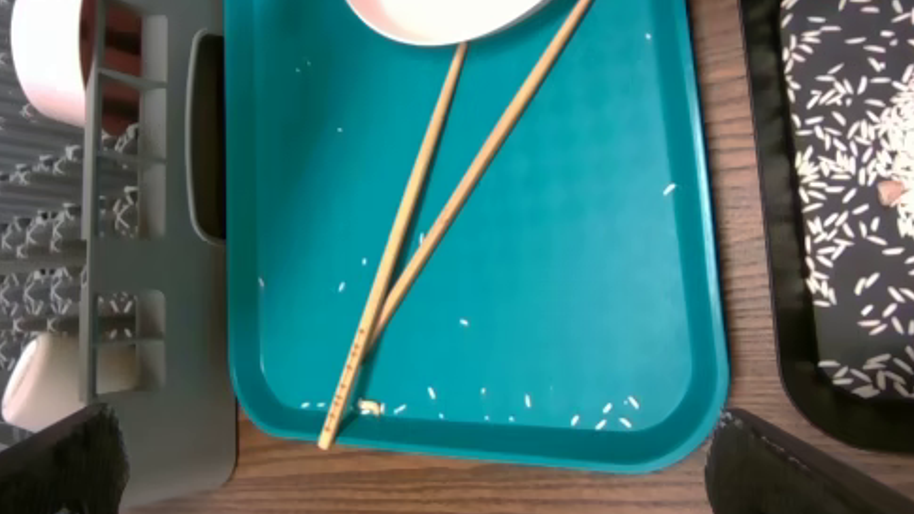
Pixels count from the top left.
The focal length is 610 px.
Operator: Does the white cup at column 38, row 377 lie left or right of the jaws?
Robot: left
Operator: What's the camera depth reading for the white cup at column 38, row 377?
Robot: 36.6 centimetres
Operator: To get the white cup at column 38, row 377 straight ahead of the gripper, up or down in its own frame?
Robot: down
